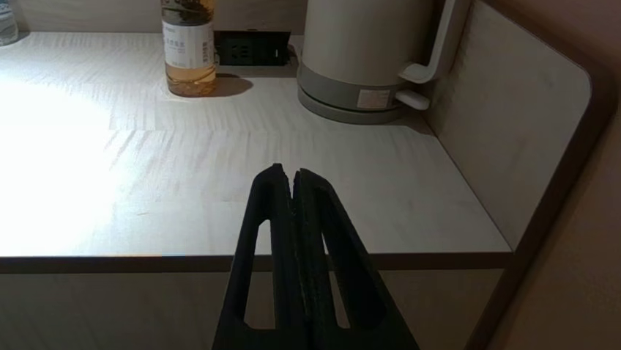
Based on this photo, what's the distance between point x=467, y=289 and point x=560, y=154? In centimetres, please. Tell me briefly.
That's roughly 14.9 centimetres.
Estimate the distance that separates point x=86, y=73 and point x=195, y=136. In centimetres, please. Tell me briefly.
That's roughly 23.0 centimetres.
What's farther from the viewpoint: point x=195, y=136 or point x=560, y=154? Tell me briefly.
My answer is point x=195, y=136.
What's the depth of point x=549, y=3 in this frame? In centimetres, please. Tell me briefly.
Looks like 41.0 centimetres.
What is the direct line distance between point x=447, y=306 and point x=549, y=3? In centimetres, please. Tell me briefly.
27.4 centimetres or so.
